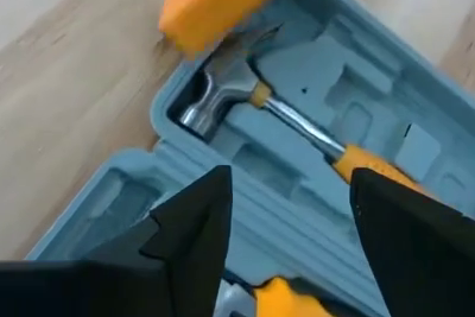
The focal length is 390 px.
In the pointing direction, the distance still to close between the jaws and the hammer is 3.2 inches.
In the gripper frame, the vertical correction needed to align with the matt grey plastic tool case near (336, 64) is 0.4 inches up.
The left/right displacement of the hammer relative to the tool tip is 1.0 inches to the left.
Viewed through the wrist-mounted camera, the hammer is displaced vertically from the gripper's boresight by 0.2 inches up.
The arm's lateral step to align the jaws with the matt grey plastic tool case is 1.1 inches to the right.
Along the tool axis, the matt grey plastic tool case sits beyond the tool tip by 4.3 inches.
